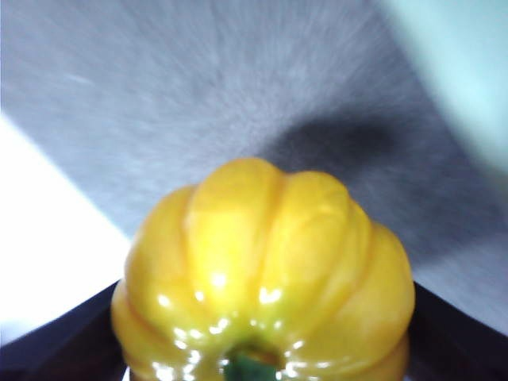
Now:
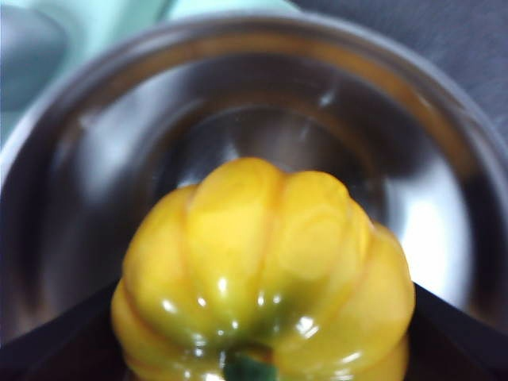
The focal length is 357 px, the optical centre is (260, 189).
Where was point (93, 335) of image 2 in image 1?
on the gripper
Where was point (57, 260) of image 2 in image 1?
out of view
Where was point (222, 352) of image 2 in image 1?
moved
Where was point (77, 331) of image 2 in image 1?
on the gripper
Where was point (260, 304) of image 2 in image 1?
moved
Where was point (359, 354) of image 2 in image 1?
moved
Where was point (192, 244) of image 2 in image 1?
moved
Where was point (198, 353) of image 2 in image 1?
moved
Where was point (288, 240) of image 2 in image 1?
moved
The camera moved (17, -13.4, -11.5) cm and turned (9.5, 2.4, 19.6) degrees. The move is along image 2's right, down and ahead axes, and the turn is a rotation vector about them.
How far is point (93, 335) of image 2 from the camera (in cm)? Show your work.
In image 1: it moves with the camera, so can't triangulate
Depth ≈ 8.3 cm
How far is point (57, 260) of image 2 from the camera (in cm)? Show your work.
In image 1: out of view, so can't triangulate
Depth ≈ 13.4 cm
